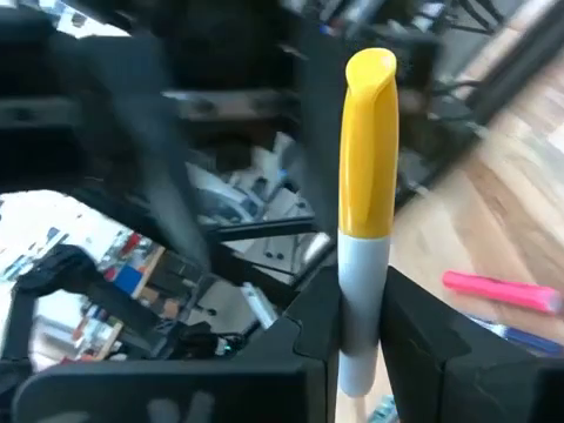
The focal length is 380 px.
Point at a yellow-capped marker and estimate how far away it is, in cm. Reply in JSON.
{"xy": [370, 107], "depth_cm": 7.3}
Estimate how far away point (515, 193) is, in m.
0.389
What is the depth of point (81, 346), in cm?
304.9
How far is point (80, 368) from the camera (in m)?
0.036
